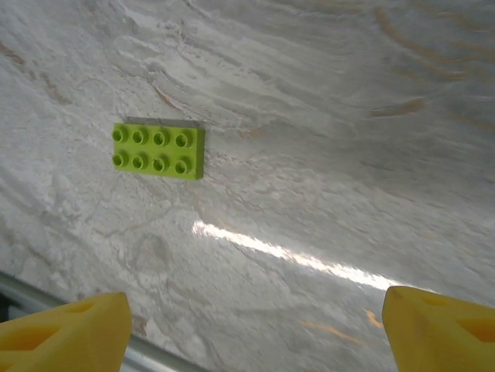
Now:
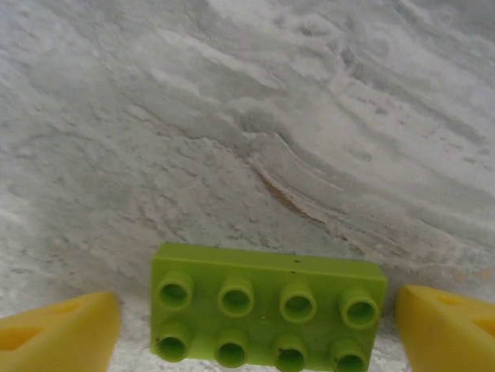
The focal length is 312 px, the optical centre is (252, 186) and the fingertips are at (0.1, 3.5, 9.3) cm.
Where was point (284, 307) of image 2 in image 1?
[153, 139]
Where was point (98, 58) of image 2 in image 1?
[102, 48]
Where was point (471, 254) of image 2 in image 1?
[245, 122]
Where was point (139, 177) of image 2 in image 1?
[115, 95]
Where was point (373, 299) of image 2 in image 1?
[185, 135]
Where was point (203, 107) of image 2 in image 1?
[135, 63]
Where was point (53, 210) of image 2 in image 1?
[88, 112]
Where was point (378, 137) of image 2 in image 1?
[198, 68]
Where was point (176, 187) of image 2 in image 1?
[128, 98]
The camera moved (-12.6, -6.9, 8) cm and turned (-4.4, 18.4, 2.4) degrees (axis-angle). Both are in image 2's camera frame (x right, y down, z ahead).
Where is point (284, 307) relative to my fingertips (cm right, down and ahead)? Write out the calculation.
In image 1: (153, 139)
Lens distortion: small
Without the rotation = (153, 139) rotated by (4.4, -18.4, -2.4) degrees = (19, 110)
Parallax in x = 19 − 284 = -265 px
Pixels from centre = 19 − 252 = -233 px
Depth = (focal length × move right − pixels from centre × move ahead) ÷ parallax = (312 × (-12.6) − (-233) × 8) ÷ (-265) = (-3931.2 − (-1864)) ÷ (-265) = -2067.2 ÷ (-265) = 7.8 cm
Right of the camera = (x − centre x) × depth ÷ focal length = (284 − 252) × 7.8 ÷ 312 = 0.8 cm
Down from the camera = (y − centre y) × depth ÷ focal length = (307 − 186) × 7.8 ÷ 312 = 3.0 cm
Offset = (right, down, depth) − fingertips = (0.8, 3.0, 7.8) − (0.1, 3.5, 9.3) = (0.7, -0.5, -1.5) cm
Between the fingers? maybe
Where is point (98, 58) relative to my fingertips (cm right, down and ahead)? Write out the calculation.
In image 1: (102, 48)
Lens distortion: small
Without the rotation = (102, 48) rotated by (4.4, -18.4, -2.4) degrees = (-71, -13)
Parallax in x = -71 − 98 = -169 px
Pixels from centre = -71 − 252 = -323 px
Depth = (focal length × move right − pixels from centre × move ahead) ÷ parallax = (312 × (-12.6) − (-323) × 8) ÷ (-169) = (-3931.2 − (-2584)) ÷ (-169) = -1347.2 ÷ (-169) = 8.0 cm
Right of the camera = (x − centre x) × depth ÷ focal length = (98 − 252) × 8.0 ÷ 312 = -3.9 cm
Down from the camera = (y − centre y) × depth ÷ focal length = (58 − 186) × 8.0 ÷ 312 = -3.3 cm
Offset = (right, down, depth) − fingertips = (-3.9, -3.3, 8.0) − (0.1, 3.5, 9.3) = (-4.0, -6.8, -1.3) cm
Between the fingers? no
